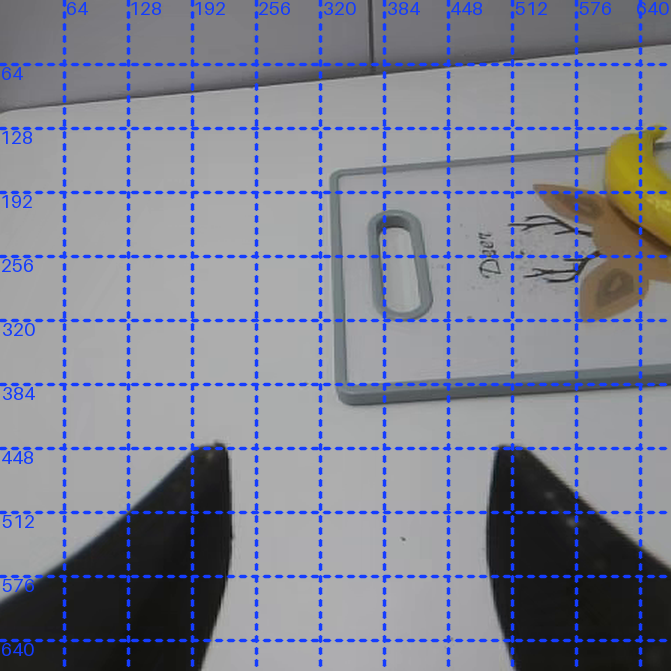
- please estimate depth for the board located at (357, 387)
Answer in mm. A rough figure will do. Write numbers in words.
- Four hundred twenty-six millimetres.
